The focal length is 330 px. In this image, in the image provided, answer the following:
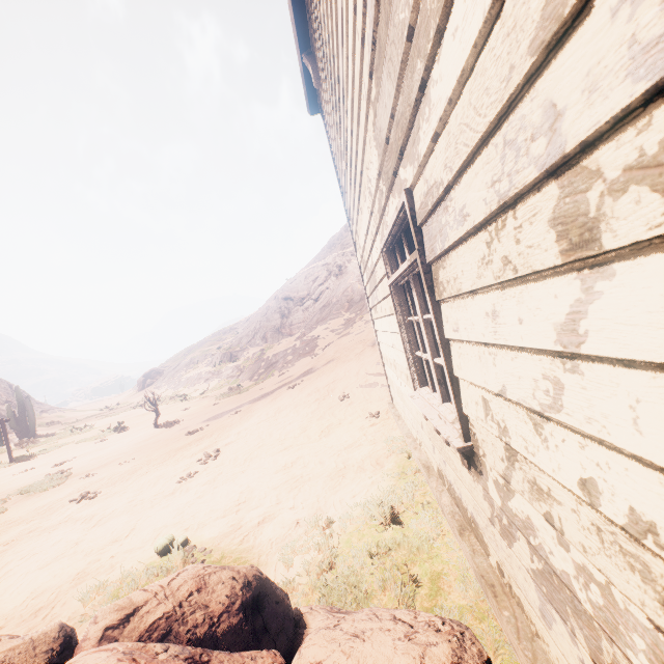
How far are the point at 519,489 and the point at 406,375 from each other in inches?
98.5

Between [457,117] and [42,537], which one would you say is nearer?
[457,117]

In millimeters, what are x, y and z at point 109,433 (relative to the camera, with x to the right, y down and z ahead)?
(-11814, 5370, 17625)

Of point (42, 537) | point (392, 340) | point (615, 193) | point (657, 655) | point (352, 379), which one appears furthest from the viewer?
point (352, 379)

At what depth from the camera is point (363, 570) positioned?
11.8 ft

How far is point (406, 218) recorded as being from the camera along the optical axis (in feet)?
7.37

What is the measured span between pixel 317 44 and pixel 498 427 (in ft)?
17.6

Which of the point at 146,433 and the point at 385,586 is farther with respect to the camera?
the point at 146,433

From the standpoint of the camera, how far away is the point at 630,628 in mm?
866

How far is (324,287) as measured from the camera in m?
33.2

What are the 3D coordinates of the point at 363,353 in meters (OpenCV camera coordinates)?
(1.40, 0.94, 14.66)

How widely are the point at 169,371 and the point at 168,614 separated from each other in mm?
50384

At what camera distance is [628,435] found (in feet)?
2.30

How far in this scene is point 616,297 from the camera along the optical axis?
2.15 ft

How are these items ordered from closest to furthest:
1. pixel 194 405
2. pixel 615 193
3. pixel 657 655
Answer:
pixel 615 193 < pixel 657 655 < pixel 194 405

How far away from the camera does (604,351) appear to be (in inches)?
27.8

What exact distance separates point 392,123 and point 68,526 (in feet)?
31.0

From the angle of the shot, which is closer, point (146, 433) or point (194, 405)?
point (146, 433)

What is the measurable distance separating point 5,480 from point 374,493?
50.4 feet

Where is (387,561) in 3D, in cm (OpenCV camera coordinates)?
(63, 261, 377)

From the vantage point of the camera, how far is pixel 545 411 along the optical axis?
100 cm

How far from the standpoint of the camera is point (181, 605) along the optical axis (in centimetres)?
186

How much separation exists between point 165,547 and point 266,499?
1.69m
